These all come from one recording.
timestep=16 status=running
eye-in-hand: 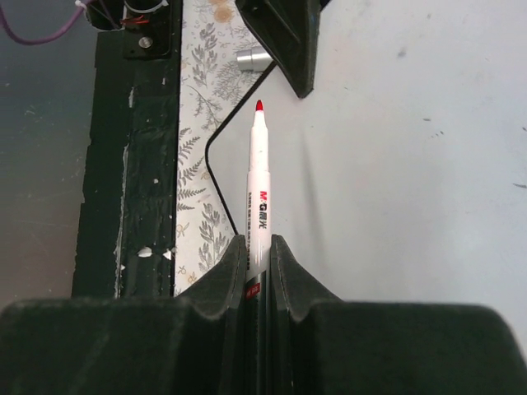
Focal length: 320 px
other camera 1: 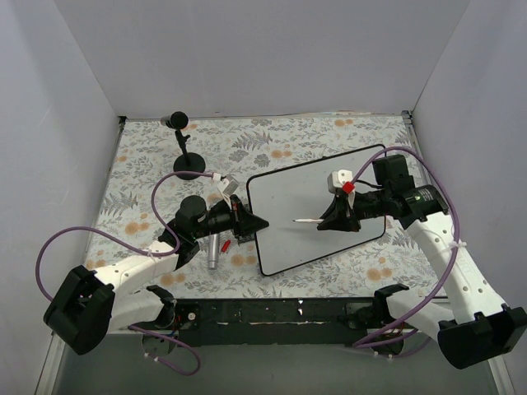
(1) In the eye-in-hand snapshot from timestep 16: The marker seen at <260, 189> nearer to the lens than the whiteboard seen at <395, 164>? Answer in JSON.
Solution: {"value": true}
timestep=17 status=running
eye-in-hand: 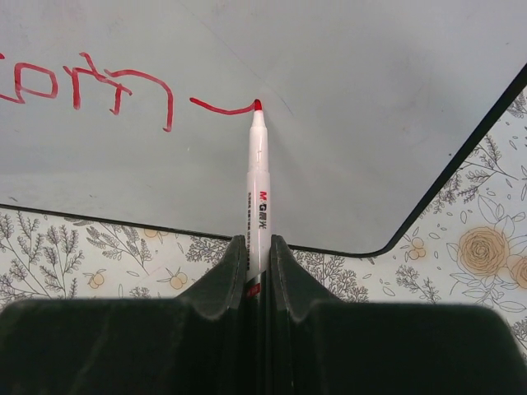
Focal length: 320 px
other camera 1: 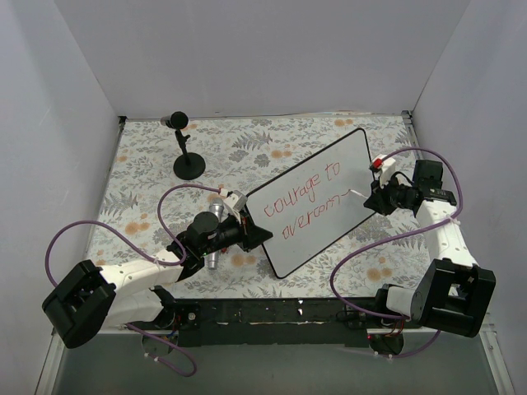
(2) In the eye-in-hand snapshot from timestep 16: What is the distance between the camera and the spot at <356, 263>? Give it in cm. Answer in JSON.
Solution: {"value_cm": 23}
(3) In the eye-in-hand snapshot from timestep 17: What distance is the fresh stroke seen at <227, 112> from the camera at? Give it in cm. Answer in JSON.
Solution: {"value_cm": 17}
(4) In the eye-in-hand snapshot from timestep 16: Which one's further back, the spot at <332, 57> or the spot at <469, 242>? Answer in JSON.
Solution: {"value": "spot at <332, 57>"}
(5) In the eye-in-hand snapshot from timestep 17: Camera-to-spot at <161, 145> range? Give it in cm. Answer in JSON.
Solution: {"value_cm": 20}
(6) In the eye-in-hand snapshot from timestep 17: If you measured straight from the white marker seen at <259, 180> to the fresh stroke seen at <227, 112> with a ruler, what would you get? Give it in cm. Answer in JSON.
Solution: {"value_cm": 6}
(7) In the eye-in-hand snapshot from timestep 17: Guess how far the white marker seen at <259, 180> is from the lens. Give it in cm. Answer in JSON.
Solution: {"value_cm": 13}
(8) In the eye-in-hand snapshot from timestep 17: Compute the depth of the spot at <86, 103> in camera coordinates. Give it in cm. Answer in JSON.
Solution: {"value_cm": 16}
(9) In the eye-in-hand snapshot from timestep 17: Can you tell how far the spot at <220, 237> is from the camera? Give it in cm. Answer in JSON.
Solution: {"value_cm": 26}
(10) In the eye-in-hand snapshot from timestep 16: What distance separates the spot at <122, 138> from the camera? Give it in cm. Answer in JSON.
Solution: {"value_cm": 43}
